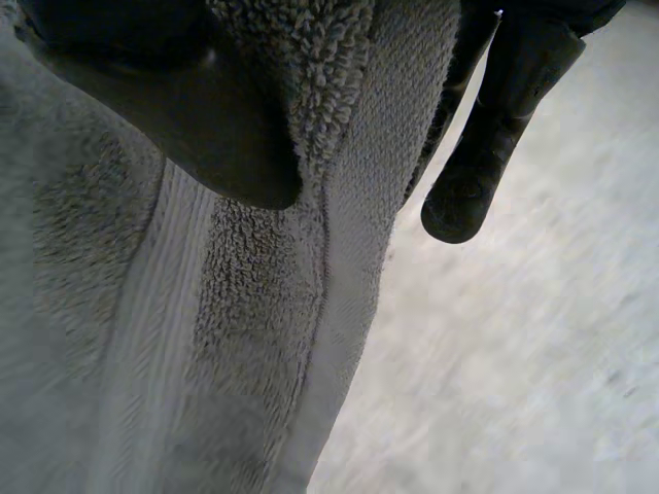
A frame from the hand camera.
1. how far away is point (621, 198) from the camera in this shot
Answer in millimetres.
706 mm
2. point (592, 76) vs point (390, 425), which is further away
point (592, 76)
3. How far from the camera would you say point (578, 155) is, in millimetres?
758 mm
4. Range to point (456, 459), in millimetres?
510 mm
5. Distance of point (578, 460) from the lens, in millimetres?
504 mm
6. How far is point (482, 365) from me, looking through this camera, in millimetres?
568 mm
